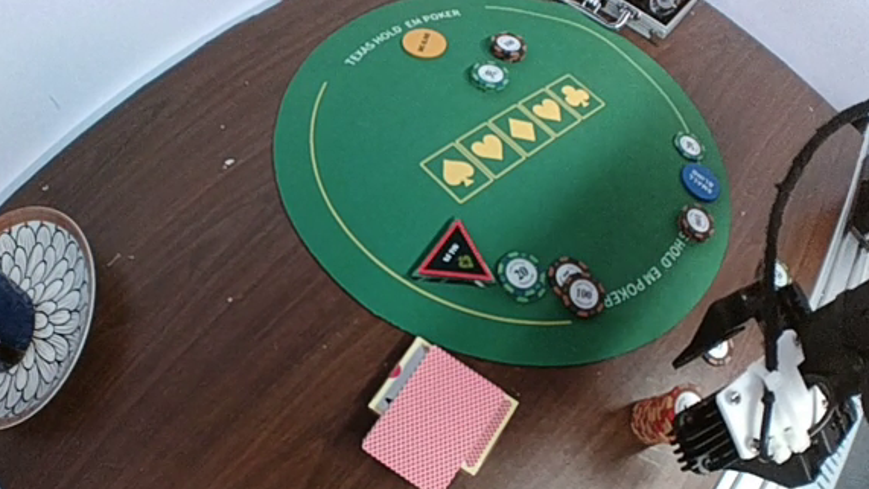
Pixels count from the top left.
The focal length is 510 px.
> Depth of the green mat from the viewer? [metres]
The green mat sits about 0.461 m away.
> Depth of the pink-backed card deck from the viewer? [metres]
The pink-backed card deck sits about 0.347 m away.
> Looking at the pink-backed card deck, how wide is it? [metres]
0.090 m or so.
